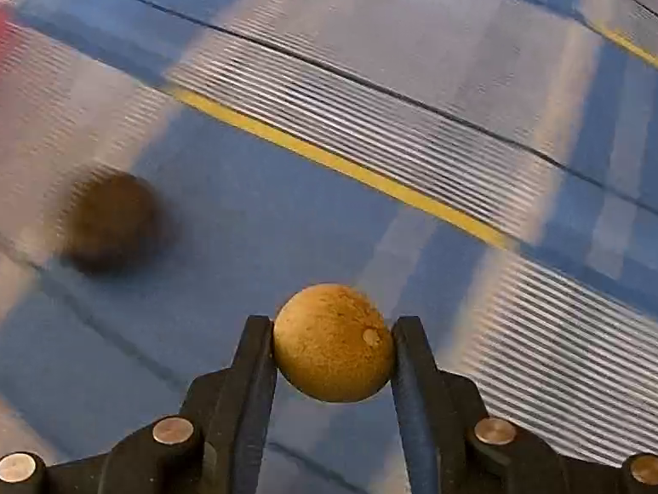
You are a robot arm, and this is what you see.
The small tan round fruit has a depth from the camera of 10 centimetres.
